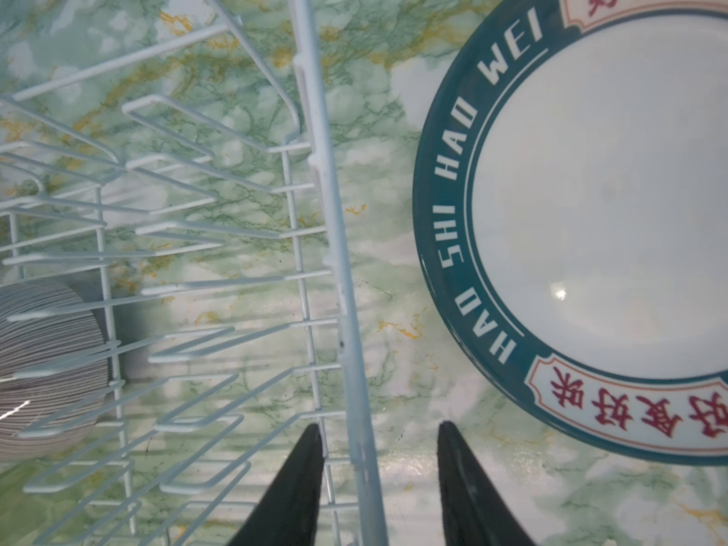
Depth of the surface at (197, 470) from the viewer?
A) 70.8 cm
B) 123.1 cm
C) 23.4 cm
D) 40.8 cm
C) 23.4 cm
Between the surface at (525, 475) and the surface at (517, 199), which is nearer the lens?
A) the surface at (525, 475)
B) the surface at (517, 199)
B) the surface at (517, 199)
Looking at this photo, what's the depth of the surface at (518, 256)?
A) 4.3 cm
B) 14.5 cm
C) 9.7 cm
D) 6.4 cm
B) 14.5 cm
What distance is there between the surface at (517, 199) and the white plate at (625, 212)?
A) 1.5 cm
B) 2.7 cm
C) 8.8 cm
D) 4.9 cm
D) 4.9 cm
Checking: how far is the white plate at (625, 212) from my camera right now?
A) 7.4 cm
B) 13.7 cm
B) 13.7 cm
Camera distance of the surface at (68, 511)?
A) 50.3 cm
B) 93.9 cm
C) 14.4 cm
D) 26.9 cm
D) 26.9 cm
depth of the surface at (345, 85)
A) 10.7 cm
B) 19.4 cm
B) 19.4 cm
